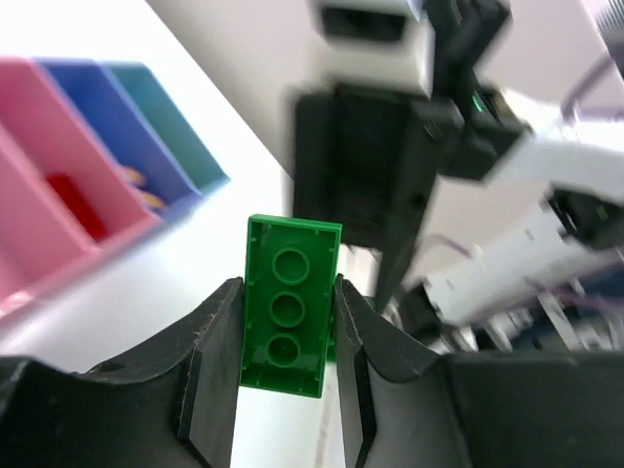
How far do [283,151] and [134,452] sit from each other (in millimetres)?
810

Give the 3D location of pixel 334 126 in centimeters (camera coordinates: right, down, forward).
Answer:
(1.1, -5.5, 21.0)

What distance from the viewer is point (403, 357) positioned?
0.078 meters

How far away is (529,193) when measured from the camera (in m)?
0.797

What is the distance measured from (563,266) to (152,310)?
18.07 inches

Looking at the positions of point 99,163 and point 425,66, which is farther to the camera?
point 99,163

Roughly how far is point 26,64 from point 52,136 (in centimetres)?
5.8

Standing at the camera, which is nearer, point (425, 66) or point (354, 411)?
point (354, 411)

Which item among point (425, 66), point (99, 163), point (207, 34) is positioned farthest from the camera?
point (207, 34)

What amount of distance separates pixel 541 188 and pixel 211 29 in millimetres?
694

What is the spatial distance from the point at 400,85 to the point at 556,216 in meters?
0.361

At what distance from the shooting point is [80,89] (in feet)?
1.349

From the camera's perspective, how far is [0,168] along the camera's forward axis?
283 mm

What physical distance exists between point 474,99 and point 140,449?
29.2 cm

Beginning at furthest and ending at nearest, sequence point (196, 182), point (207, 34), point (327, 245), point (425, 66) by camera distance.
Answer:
point (207, 34), point (196, 182), point (425, 66), point (327, 245)

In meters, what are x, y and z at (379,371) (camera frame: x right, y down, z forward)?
(0.011, 0.022, 0.066)

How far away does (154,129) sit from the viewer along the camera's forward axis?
1.612 feet

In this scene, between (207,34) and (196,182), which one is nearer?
(196,182)

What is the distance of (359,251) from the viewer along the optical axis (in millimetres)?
894

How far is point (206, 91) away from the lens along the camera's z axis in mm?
717

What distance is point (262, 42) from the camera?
2.462 ft

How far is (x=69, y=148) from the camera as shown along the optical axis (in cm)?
35.2

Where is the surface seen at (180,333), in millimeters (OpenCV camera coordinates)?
(-30, 23, 94)
